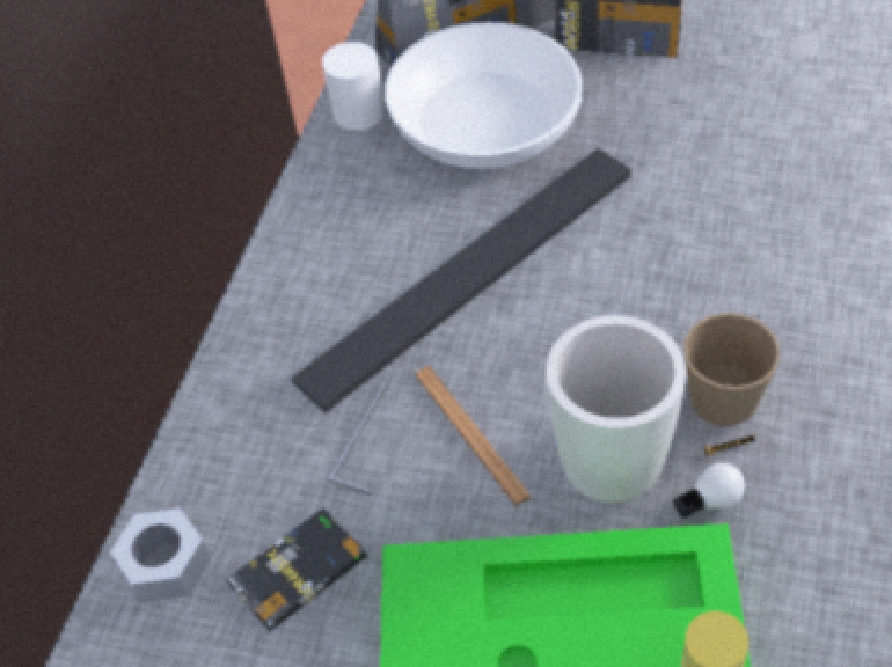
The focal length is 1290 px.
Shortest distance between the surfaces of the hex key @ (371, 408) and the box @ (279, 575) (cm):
1.7
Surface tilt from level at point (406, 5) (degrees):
90
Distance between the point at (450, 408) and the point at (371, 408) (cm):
4.3
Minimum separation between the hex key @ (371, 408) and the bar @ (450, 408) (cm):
1.5
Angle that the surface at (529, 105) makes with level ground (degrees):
0
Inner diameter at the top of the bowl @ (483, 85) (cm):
11.7
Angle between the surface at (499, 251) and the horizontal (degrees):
1
